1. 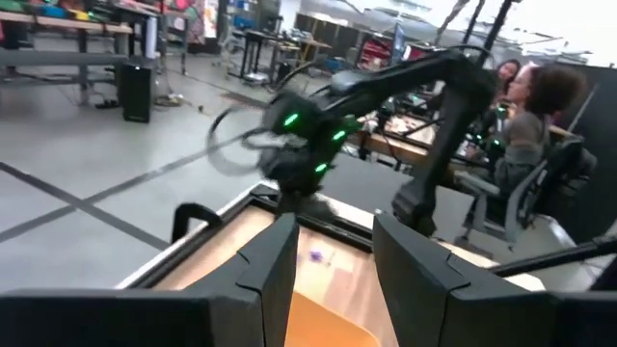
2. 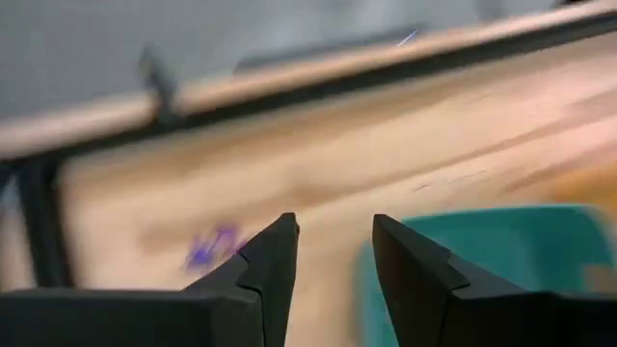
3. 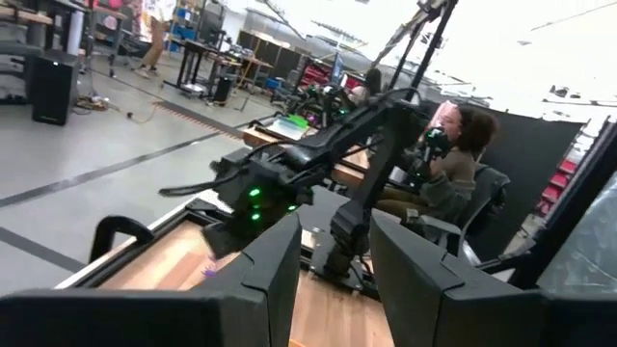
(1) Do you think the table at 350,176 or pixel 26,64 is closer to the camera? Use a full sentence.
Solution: Between pixel 26,64 and the table at 350,176, the nearer to the camera turns out to be the table at 350,176.
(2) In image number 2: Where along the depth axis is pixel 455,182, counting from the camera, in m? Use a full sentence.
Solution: The camera sees pixel 455,182 at a depth of 0.31 m.
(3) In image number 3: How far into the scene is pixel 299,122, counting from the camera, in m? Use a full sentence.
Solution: From the lens, pixel 299,122 is about 2.34 m away.
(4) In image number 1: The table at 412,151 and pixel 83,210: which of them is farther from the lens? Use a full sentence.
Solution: Of the table at 412,151 and pixel 83,210, the one sitting further away is pixel 83,210.
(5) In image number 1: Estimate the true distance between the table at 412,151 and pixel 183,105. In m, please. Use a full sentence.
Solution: The table at 412,151 and pixel 183,105 are 3.48 m apart.
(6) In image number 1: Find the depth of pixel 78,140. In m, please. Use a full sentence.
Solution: The camera sees pixel 78,140 at a depth of 2.65 m.
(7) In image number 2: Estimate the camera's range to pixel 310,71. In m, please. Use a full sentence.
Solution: The distance between the lens and pixel 310,71 is 0.29 m.
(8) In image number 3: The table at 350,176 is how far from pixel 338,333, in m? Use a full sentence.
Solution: A string stretched from pixel 338,333 to the table at 350,176 would measure 1.15 m.
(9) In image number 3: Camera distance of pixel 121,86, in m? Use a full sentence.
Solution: The z-distance from the camera to pixel 121,86 is 4.78 m.
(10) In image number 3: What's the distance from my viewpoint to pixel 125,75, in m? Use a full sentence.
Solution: Pixel 125,75 has a depth from the camera of 5.37 m.
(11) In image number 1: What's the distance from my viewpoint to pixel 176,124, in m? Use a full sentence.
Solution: Pixel 176,124 lies at roughly 3.47 m from the camera.
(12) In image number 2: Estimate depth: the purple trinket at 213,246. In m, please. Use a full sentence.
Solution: The purple trinket at 213,246 has a depth from the camera of 0.27 m.
